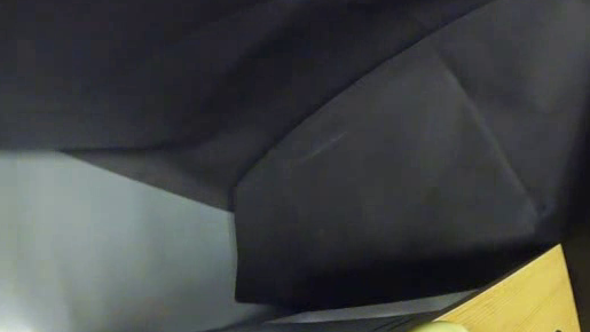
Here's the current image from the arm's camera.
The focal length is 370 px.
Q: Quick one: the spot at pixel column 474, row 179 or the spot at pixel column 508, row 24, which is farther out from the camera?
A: spot at pixel column 474, row 179
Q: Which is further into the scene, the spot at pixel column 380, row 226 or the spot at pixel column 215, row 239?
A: spot at pixel column 215, row 239
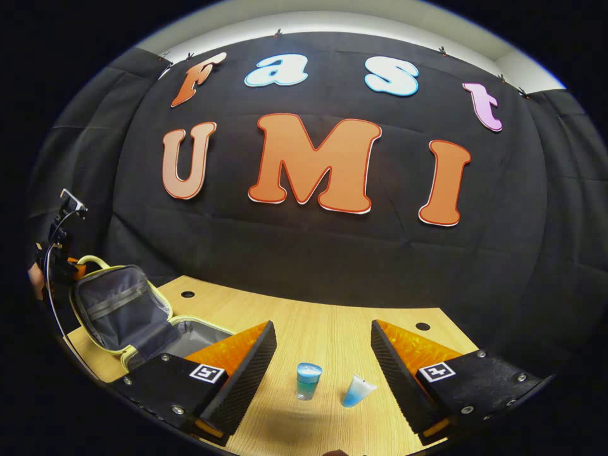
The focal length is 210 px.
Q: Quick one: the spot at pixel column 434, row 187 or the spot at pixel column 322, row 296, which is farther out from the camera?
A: spot at pixel column 322, row 296
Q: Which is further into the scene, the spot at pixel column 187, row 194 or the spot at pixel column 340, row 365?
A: spot at pixel column 187, row 194
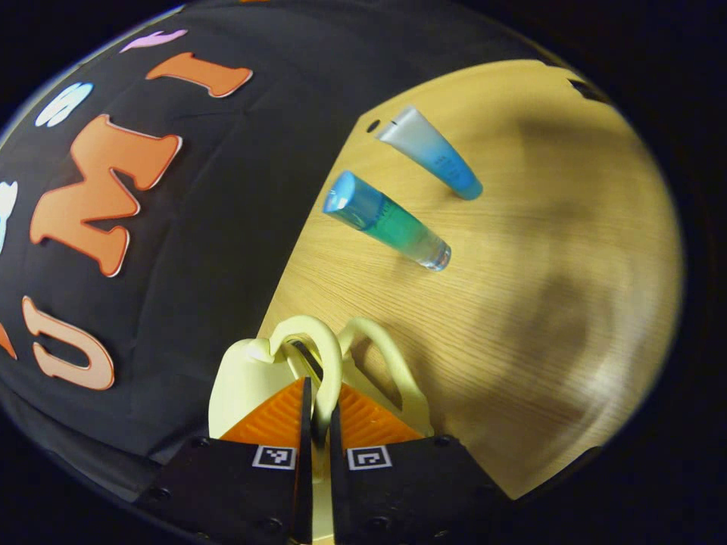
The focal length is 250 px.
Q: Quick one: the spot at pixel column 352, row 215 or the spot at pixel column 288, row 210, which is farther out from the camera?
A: spot at pixel column 288, row 210
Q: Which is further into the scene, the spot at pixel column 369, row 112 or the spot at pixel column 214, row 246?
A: spot at pixel column 369, row 112
